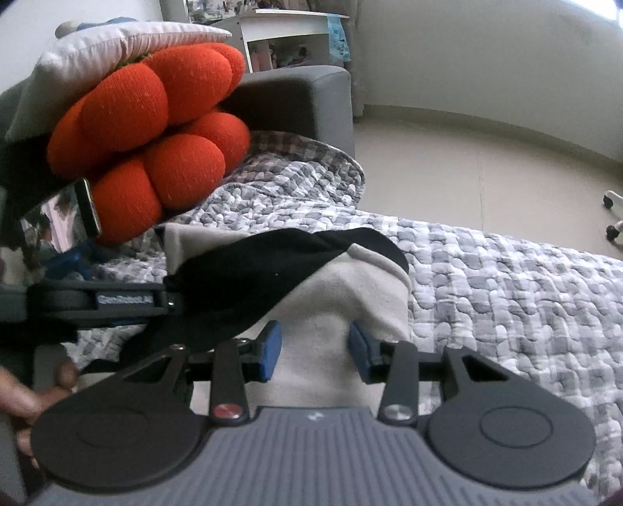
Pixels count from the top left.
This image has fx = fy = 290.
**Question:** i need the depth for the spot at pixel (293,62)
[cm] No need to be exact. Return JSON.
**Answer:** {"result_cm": 143}

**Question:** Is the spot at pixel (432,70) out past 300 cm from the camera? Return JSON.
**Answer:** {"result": false}

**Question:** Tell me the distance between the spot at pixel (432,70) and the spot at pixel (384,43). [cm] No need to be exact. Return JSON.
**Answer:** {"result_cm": 35}

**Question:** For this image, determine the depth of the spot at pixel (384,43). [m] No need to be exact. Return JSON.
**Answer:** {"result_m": 1.42}

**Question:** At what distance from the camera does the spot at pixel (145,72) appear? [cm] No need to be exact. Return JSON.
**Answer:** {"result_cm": 27}

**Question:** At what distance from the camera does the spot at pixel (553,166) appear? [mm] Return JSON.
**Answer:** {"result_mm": 1143}

